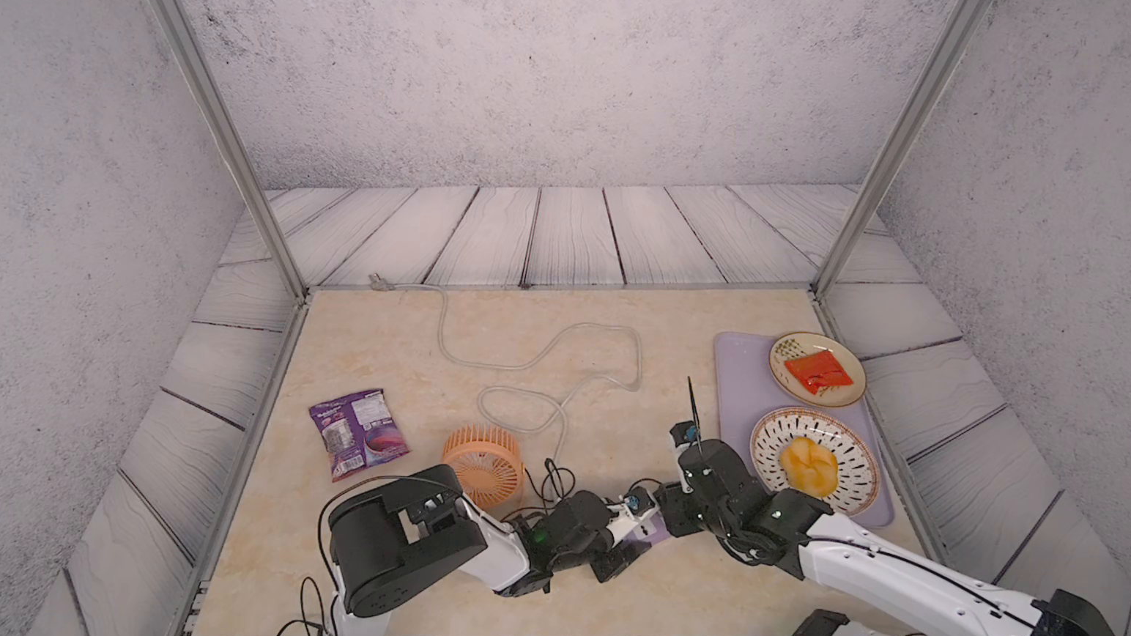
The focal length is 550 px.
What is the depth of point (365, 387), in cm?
105.5
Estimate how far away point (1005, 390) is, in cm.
79.7
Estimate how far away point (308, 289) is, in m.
1.27
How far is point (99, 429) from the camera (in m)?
0.69
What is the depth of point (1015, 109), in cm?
77.1
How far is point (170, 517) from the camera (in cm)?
83.5
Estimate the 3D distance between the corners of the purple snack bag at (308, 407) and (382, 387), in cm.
13.4
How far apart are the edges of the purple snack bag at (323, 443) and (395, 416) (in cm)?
13.0
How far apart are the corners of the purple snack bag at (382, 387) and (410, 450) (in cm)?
14.1
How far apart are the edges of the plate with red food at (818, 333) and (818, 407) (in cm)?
15.7
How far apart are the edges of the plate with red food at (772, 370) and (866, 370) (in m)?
0.17
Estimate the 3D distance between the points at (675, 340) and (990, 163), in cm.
56.5
